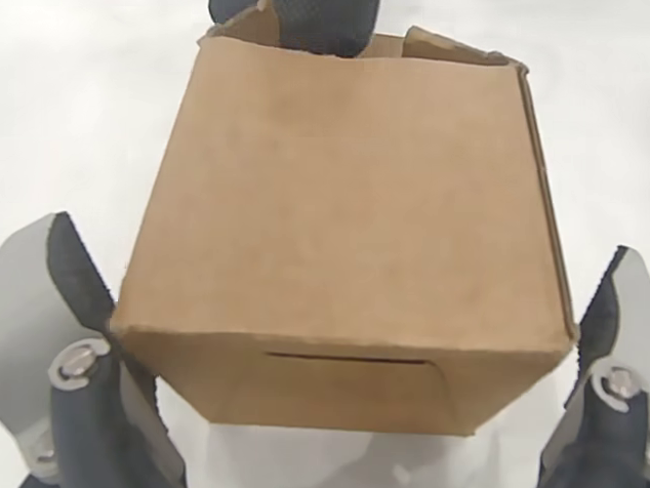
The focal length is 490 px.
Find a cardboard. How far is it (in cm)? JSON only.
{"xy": [350, 254], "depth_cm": 9.7}
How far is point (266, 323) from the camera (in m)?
0.09
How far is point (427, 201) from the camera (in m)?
0.10
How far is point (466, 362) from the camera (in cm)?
9.1
